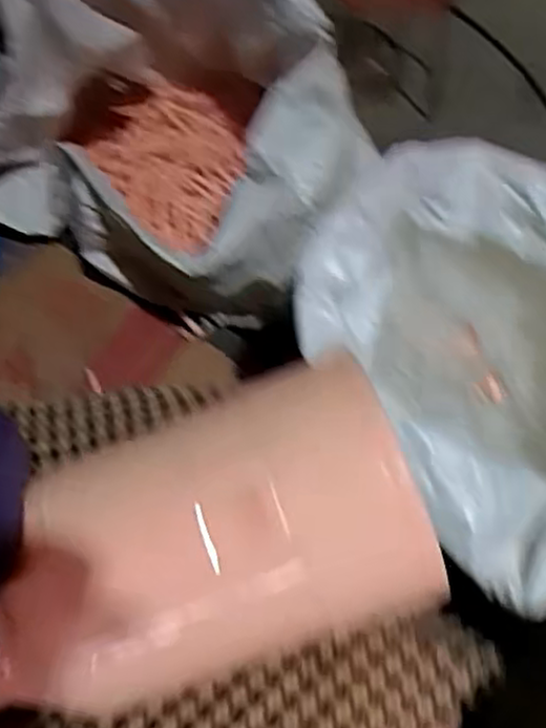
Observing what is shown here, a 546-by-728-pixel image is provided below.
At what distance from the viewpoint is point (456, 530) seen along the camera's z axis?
666 mm

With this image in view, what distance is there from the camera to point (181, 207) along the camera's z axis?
1.066 meters

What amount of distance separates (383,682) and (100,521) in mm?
175

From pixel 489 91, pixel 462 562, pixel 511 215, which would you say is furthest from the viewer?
pixel 489 91

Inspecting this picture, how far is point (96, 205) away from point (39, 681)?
2.217 ft

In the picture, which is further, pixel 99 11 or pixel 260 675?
pixel 99 11

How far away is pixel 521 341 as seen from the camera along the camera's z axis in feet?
2.620

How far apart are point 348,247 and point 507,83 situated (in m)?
0.979

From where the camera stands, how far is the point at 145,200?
3.517ft

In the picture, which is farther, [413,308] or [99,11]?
[99,11]

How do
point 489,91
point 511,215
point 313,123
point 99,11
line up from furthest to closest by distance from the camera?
point 489,91
point 99,11
point 313,123
point 511,215

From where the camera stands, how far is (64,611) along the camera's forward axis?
33.3cm

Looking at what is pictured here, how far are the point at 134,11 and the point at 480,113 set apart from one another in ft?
2.525

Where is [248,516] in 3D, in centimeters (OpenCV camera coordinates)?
(-1.2, 7.2, 37.4)

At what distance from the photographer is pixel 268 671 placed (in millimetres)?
423

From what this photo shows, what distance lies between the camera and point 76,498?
0.376 m

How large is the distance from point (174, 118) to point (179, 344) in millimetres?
335

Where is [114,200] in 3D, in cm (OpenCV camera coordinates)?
(-18.5, -19.2, 92.2)

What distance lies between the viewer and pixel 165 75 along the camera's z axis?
114.1 cm

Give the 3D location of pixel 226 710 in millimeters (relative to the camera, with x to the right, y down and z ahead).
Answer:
(-24, 180, 416)

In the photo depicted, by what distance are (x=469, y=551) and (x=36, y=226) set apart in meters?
0.717

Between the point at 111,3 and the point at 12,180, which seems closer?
the point at 111,3

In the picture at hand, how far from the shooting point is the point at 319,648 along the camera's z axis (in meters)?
0.427
